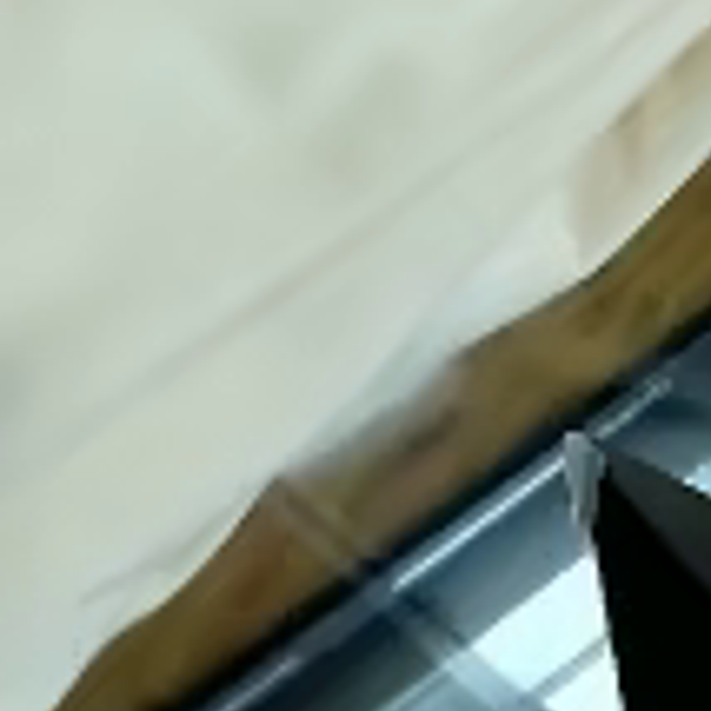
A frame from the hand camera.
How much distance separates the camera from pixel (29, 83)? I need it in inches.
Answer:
The depth of pixel (29, 83) is 12.6 inches.
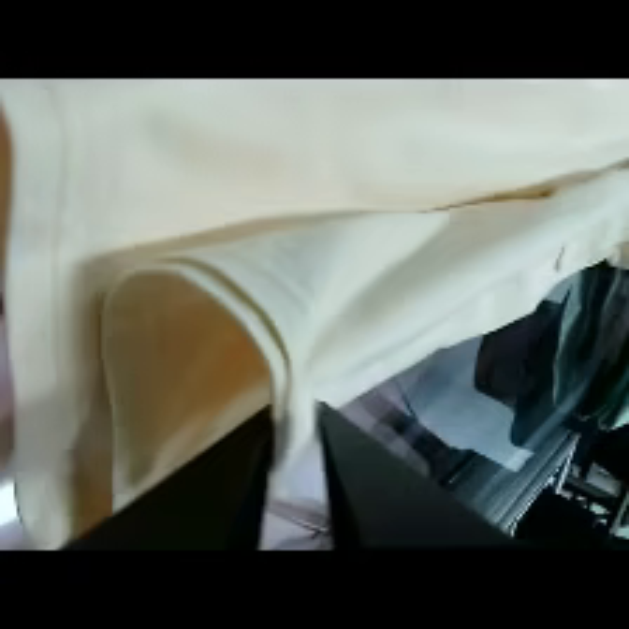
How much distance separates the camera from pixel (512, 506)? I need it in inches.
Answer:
The depth of pixel (512, 506) is 31.2 inches.
